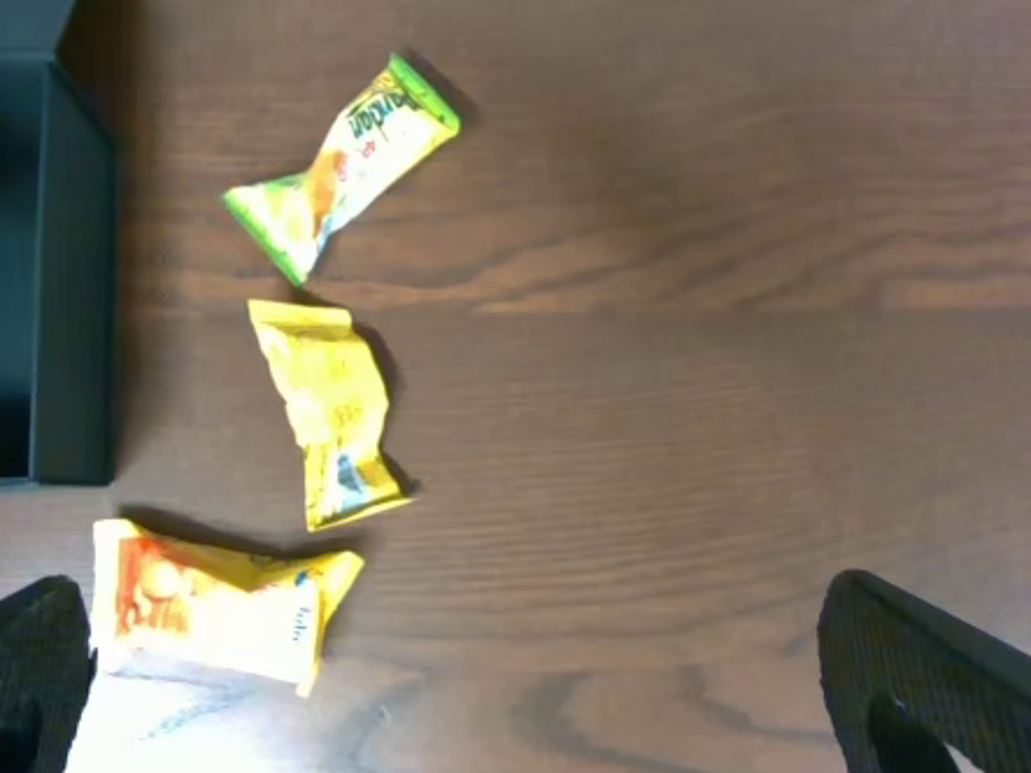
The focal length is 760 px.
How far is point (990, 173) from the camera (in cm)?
43.5
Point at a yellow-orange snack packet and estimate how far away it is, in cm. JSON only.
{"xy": [203, 604], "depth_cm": 32.5}
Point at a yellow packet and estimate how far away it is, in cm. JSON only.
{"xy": [322, 366], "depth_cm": 35.3}
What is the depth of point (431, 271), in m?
0.40
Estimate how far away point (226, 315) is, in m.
0.39
